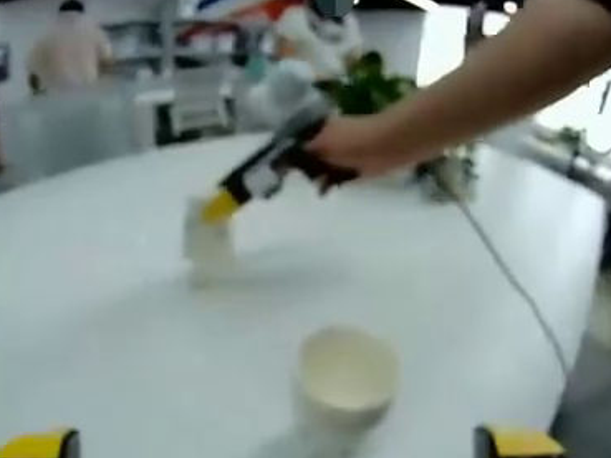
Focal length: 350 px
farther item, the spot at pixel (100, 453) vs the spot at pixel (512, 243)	The spot at pixel (512, 243).
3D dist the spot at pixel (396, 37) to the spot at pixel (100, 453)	628.8 centimetres.
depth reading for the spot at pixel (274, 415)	28.4 centimetres.
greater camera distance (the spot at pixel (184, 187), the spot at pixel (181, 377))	The spot at pixel (184, 187).
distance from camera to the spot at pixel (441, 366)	35.4 centimetres.
